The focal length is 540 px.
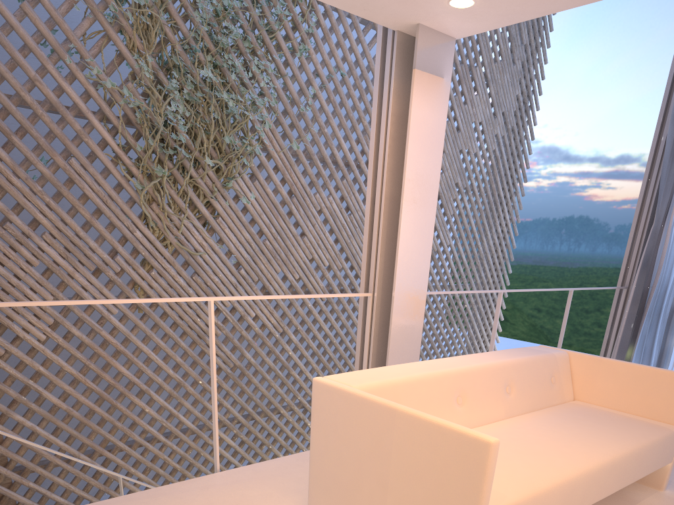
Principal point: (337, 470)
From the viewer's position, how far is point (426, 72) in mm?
1463

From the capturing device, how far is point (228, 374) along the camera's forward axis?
3.23m

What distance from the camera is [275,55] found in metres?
2.81

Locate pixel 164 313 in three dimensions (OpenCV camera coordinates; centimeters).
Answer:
(-92, -83, 288)

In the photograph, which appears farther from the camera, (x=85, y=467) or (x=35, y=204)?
(x=85, y=467)

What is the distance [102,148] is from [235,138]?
70cm

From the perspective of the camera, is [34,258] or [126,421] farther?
[126,421]

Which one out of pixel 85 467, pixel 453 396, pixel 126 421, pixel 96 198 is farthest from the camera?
pixel 126 421

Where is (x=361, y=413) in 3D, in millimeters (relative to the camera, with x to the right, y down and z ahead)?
(50, -118, 1138)

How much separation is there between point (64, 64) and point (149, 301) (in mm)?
3170

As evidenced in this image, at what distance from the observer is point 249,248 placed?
10.0 feet

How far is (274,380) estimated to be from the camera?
11.7 ft

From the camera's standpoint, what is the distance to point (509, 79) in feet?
14.1

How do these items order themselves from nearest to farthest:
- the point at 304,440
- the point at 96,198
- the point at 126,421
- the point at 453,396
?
the point at 453,396
the point at 96,198
the point at 304,440
the point at 126,421

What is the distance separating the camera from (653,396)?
5.18 feet

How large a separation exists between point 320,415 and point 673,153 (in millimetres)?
2408

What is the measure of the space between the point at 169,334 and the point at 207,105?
1120mm

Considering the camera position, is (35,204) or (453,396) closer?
(453,396)

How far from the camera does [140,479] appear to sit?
3082 mm

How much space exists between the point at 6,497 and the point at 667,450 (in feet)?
8.94

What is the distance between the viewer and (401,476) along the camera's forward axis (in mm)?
1084

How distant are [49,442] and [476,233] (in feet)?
12.4

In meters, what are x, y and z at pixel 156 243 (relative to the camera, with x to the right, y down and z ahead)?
(-0.89, -1.12, 2.67)
